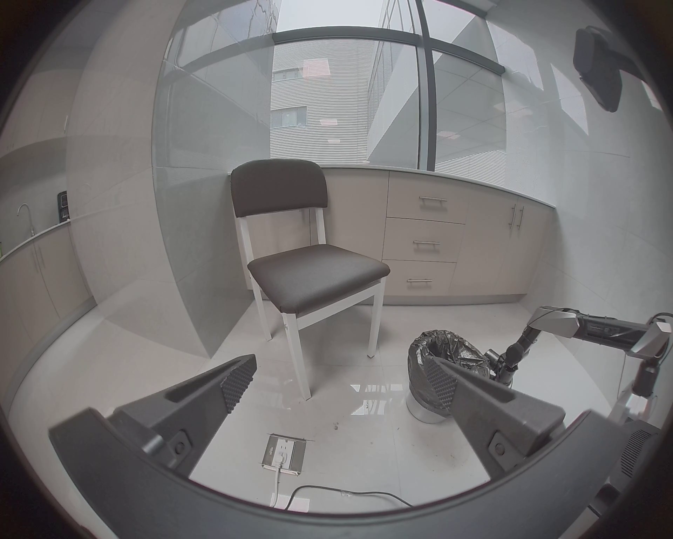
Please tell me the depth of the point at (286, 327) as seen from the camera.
0.418 m

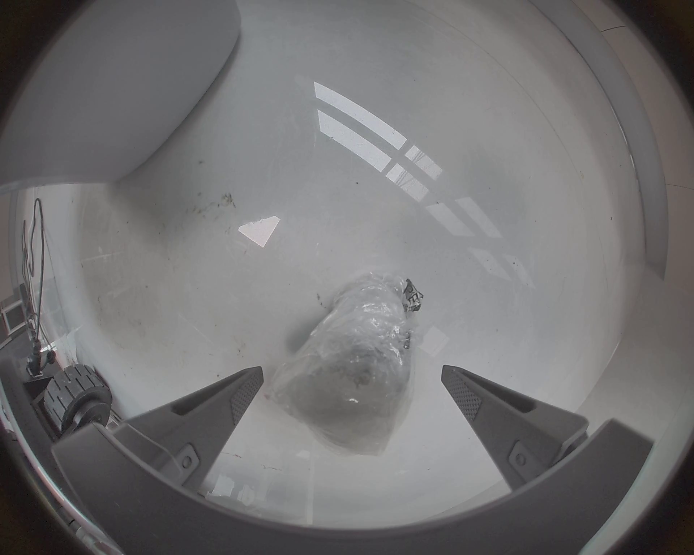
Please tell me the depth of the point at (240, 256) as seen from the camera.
0.114 m

